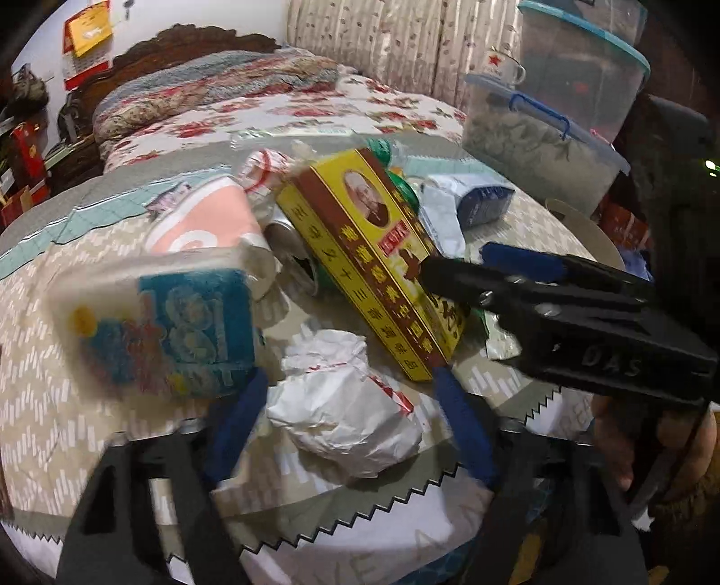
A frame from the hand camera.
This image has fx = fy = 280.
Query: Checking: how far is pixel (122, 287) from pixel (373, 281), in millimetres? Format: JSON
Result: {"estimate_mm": 110}
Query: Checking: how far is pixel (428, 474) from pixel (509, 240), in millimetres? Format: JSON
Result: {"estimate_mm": 259}
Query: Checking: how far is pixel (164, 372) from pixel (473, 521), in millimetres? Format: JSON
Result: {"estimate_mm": 171}
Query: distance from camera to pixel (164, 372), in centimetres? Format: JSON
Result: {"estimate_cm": 10.4}
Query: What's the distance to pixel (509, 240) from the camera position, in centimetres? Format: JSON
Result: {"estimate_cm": 27.1}
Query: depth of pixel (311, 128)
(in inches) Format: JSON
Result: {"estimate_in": 9.5}
